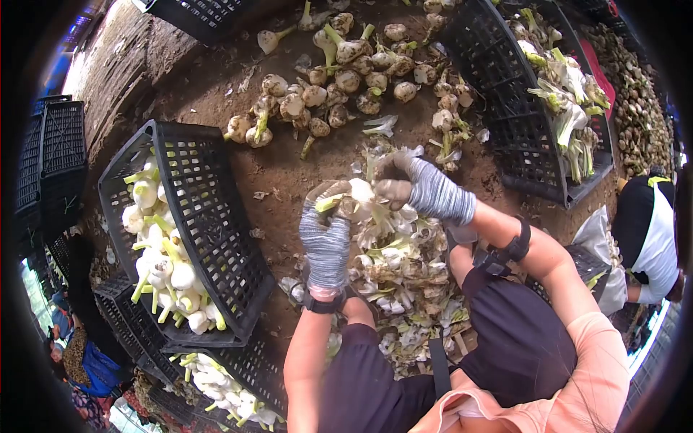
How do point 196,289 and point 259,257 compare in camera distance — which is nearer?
point 196,289

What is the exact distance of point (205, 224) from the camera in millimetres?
356

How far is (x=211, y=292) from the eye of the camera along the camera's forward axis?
0.993ft

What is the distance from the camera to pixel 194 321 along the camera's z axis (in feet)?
1.043

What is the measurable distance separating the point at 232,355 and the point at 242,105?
630 mm

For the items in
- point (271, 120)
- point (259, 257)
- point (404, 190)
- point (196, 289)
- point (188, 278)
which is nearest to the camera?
point (404, 190)

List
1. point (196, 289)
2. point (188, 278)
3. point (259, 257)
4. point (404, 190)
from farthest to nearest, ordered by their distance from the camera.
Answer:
point (259, 257) → point (196, 289) → point (188, 278) → point (404, 190)

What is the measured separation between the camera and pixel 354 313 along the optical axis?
478 millimetres

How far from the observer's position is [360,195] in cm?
29.5

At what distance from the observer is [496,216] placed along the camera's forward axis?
0.250m

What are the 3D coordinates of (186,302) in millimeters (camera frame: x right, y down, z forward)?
(-293, 143, 286)

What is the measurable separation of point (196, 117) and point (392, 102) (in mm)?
498

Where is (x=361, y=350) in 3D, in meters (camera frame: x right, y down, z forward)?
(0.012, 0.223, 0.333)

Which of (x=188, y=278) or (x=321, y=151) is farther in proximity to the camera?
(x=321, y=151)

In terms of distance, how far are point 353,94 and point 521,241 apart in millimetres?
436

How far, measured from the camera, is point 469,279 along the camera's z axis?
385mm

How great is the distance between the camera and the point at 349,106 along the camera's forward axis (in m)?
0.432

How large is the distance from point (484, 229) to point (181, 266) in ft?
1.531

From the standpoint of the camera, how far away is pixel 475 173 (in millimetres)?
486

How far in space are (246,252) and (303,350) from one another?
0.910 ft

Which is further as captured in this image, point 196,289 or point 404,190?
point 196,289

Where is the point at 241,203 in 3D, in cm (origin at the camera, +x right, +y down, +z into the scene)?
(-26.9, -4.0, 48.1)

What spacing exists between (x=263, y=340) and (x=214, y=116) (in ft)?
2.174
